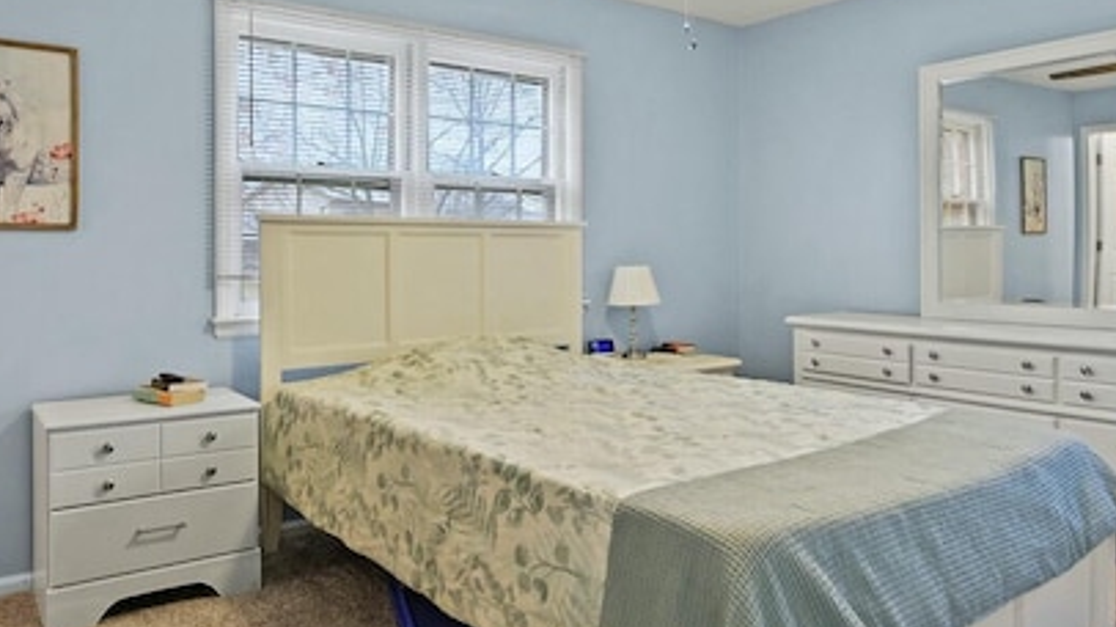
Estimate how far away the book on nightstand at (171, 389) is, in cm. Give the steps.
Opposite edges: (139, 385), (206, 396)
Real size ~ 23.7 cm
Size in the image = sqrt((206 - 139)**2 + (396 - 385)**2) = 68 px
Focal length ~ 840 px
Depth = focal length * real size / size in the image = 840 * 23.7 / 68 = 292.8 cm
